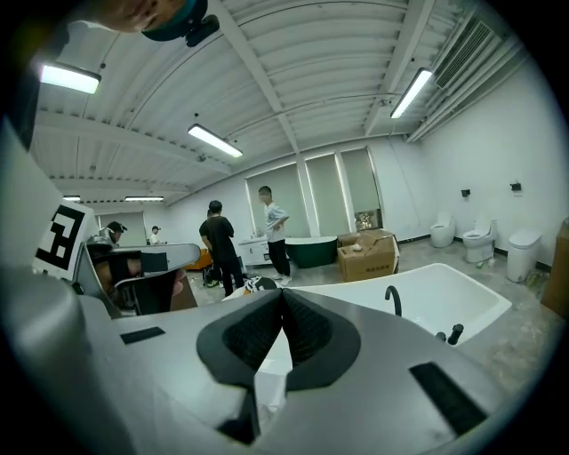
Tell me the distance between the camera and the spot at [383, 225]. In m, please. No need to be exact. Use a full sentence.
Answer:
The z-distance from the camera to the spot at [383, 225] is 2.6 meters.
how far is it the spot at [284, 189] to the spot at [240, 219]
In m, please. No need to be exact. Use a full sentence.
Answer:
Measured point to point, the spot at [284, 189] and the spot at [240, 219] are 1.4 meters apart.
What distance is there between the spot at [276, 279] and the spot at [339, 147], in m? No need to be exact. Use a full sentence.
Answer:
From the spot at [276, 279] to the spot at [339, 147] it is 3.0 meters.
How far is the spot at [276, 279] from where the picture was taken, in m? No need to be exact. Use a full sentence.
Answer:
Along the camera's viewing axis, the spot at [276, 279] is 2.2 meters out.
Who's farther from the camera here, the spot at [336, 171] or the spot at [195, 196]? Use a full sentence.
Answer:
Checking the spot at [336, 171] against the spot at [195, 196], the farther from the camera turns out to be the spot at [195, 196].
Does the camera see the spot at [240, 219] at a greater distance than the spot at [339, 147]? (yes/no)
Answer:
Yes
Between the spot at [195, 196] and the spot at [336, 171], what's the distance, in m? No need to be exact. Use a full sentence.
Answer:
As the crow flies, the spot at [195, 196] to the spot at [336, 171] is 4.1 meters.
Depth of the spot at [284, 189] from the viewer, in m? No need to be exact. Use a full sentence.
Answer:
Looking through the camera, the spot at [284, 189] is about 3.1 meters away.
